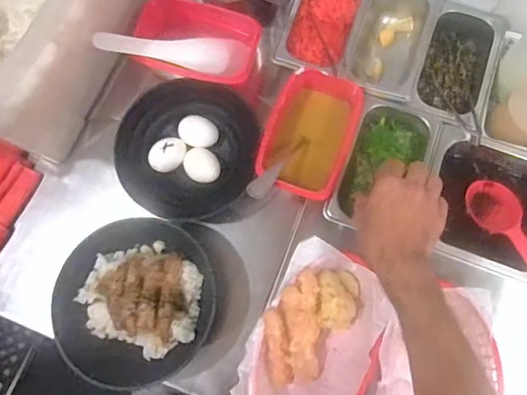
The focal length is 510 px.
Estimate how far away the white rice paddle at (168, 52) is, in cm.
67.0
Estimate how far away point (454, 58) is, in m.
0.676
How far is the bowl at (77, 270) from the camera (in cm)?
60.1
